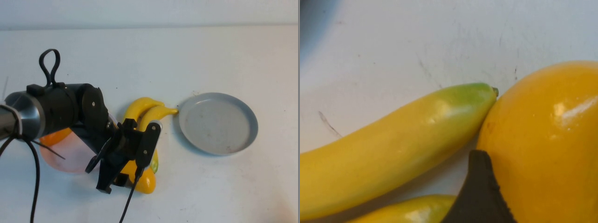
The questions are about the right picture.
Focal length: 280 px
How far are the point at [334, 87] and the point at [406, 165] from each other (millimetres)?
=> About 71 mm, straight-line.
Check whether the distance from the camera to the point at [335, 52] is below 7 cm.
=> No.
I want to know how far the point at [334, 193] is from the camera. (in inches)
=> It's 5.1 in away.
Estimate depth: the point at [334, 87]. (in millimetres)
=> That's 163 mm.
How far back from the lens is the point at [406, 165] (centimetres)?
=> It's 12.6 cm away.
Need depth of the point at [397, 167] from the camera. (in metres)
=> It's roughly 0.126 m from the lens.
